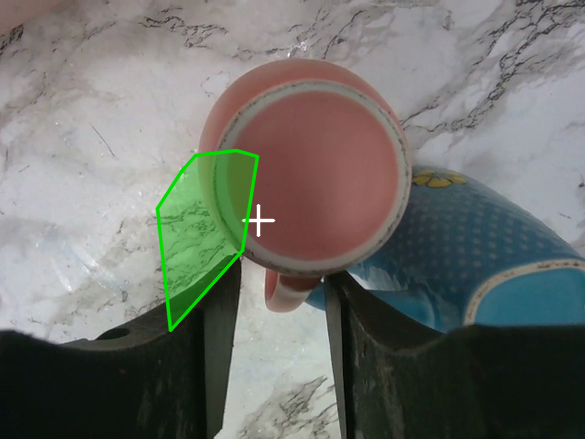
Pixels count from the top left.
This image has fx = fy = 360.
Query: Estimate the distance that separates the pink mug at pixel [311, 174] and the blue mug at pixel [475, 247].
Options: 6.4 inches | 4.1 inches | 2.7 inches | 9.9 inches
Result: 2.7 inches
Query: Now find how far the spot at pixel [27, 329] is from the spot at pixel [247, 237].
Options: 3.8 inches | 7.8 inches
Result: 7.8 inches
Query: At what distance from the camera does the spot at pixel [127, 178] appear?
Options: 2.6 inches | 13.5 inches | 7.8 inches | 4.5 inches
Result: 7.8 inches
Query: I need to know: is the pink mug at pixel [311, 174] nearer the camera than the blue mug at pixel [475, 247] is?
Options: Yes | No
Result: Yes
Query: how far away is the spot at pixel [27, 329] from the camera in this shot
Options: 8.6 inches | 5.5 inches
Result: 8.6 inches
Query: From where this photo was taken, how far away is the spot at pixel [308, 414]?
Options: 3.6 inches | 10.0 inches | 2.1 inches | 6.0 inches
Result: 10.0 inches
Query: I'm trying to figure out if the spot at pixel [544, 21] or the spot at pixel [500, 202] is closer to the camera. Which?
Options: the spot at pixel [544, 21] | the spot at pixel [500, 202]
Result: the spot at pixel [500, 202]
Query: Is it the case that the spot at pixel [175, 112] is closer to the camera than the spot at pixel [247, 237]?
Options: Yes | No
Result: No
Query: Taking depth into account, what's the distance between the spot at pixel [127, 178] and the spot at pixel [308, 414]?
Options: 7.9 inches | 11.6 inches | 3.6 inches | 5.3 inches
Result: 7.9 inches
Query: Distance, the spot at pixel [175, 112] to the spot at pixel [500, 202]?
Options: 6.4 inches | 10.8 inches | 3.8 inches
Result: 6.4 inches
